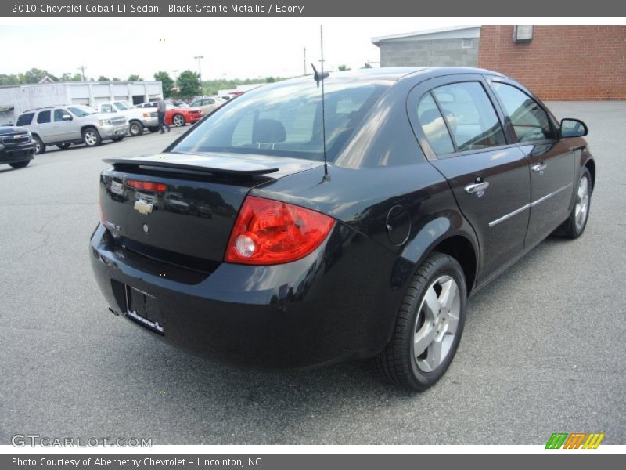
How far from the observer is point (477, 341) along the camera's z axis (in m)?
3.23

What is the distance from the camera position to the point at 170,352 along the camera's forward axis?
10.6 ft

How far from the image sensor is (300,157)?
2.57 metres

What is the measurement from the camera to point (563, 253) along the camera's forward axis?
15.7ft

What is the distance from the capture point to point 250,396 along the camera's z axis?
9.02 ft

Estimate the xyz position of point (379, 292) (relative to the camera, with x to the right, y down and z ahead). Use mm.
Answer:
(306, 263, 2330)

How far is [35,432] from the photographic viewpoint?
251 cm

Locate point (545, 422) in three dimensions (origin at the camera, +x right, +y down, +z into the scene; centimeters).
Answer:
(111, 90, 243)

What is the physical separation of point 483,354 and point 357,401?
909mm

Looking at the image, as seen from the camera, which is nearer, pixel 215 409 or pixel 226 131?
pixel 215 409

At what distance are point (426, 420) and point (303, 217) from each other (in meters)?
1.21

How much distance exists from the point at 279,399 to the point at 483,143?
204 centimetres

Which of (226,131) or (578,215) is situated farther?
(578,215)

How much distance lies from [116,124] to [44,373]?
2052cm

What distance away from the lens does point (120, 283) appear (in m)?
2.64

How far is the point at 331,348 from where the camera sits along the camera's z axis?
2.26 metres

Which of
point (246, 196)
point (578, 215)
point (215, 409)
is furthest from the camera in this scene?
point (578, 215)

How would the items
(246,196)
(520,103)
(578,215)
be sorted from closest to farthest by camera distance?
(246,196)
(520,103)
(578,215)

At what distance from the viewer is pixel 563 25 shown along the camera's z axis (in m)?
21.8

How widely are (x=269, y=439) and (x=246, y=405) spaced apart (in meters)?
0.31

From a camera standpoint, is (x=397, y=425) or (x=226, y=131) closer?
(x=397, y=425)

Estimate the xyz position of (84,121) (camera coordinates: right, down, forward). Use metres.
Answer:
(-9.41, -4.65, 20.94)

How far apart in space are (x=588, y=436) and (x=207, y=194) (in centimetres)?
207
